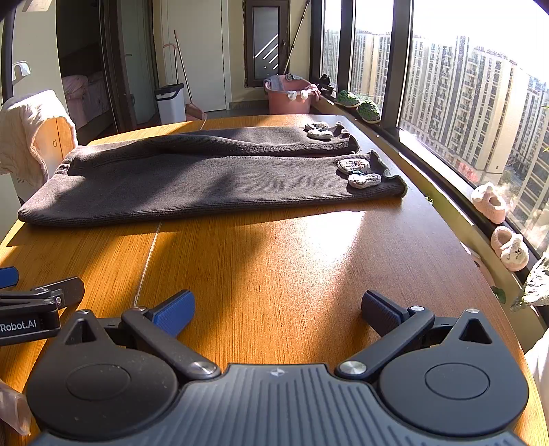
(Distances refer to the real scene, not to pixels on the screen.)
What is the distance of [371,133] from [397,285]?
140.9 centimetres

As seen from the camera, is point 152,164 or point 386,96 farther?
point 386,96

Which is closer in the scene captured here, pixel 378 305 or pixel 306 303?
pixel 378 305

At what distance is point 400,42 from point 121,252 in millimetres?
1453

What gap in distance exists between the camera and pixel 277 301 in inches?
6.26

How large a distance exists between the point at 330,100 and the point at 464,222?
152.5 centimetres

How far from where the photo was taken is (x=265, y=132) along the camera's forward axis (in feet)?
1.14

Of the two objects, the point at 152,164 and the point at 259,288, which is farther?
the point at 152,164

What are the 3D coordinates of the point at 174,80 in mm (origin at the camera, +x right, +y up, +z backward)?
(-998, 1425, -1925)

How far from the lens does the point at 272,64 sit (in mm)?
2186

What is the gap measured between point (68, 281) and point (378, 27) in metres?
1.80

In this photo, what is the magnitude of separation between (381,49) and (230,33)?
1495 millimetres

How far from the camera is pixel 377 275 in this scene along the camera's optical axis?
177 millimetres

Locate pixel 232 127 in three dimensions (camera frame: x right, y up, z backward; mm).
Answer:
(-82, 177, -398)

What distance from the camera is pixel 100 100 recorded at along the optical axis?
62.84 inches

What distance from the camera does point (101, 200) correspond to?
220 millimetres

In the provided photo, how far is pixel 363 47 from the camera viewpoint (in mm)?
1353

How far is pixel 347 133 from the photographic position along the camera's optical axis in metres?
0.34

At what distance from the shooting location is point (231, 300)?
6.23 inches

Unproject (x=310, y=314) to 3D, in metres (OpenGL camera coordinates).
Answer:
(0.018, -0.050, -0.153)

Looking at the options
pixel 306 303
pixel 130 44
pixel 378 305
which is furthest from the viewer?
pixel 130 44

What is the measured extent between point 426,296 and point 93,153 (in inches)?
16.60

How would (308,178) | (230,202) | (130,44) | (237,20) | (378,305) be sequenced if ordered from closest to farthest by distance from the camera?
(378,305), (230,202), (308,178), (130,44), (237,20)
